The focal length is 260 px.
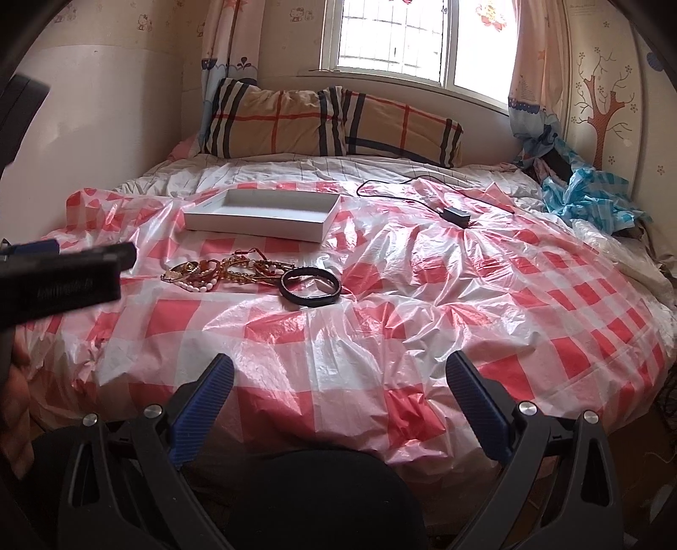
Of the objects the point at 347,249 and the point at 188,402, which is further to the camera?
the point at 347,249

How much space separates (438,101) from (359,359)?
1.361 metres

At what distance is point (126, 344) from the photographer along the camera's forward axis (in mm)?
196

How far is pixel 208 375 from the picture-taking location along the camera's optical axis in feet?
0.285

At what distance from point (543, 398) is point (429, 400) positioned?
0.126m

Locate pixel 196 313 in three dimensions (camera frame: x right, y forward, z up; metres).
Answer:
(-0.143, 0.231, -0.029)

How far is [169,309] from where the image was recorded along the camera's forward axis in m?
0.229

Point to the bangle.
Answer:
(311,284)

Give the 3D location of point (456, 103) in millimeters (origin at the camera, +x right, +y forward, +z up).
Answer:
(606, 1014, 940)

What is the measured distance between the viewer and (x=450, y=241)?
17.16 inches

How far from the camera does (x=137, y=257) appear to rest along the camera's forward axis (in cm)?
35.2

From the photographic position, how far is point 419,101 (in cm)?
101.9

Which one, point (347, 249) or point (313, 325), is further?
point (347, 249)

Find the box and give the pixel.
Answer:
(262, 214)

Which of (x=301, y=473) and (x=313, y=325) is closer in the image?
(x=301, y=473)

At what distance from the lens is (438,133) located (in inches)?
40.03

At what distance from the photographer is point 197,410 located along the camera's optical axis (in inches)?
2.87

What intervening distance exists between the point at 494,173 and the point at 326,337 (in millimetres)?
1229

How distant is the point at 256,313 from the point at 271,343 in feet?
0.158
